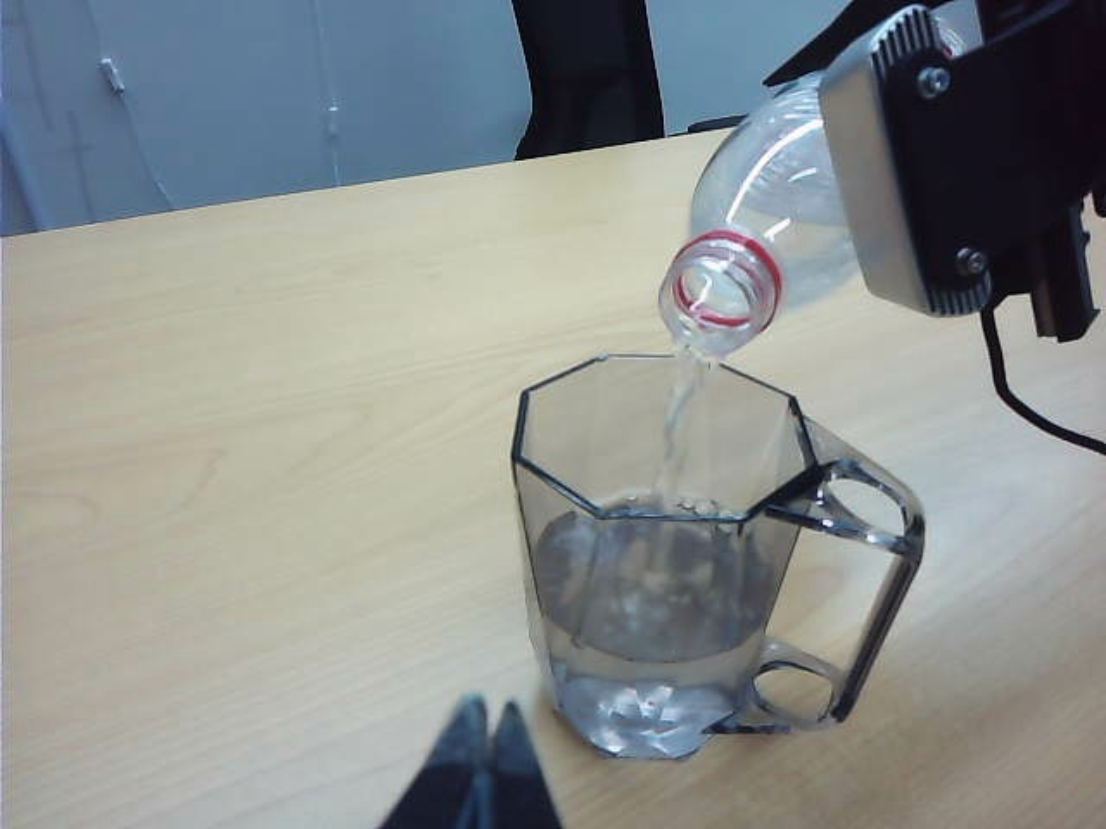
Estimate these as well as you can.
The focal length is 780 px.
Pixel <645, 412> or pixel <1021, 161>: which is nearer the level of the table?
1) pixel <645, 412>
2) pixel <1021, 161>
1)
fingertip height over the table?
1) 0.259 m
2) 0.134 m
2)
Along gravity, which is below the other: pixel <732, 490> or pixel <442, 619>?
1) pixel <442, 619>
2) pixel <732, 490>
1)
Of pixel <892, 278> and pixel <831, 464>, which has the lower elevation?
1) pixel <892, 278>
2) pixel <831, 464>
2)
